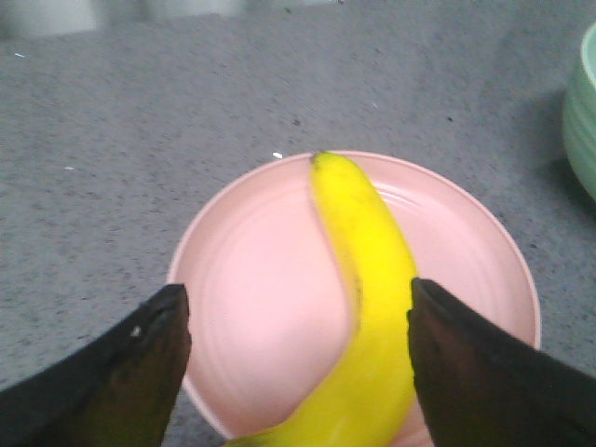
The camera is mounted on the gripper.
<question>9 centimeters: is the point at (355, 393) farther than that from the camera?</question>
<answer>Yes</answer>
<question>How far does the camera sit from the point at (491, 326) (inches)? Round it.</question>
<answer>Somewhere near 3 inches.</answer>
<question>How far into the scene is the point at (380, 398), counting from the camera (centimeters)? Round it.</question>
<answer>The point at (380, 398) sits about 19 centimeters away.</answer>
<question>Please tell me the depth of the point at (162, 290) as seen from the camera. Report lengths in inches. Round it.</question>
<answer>I'd estimate 4 inches.</answer>
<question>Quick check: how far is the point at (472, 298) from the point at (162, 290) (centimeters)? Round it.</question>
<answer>That's roughly 21 centimeters.</answer>
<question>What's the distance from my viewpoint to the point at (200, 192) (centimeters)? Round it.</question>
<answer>I'd say 33 centimeters.</answer>
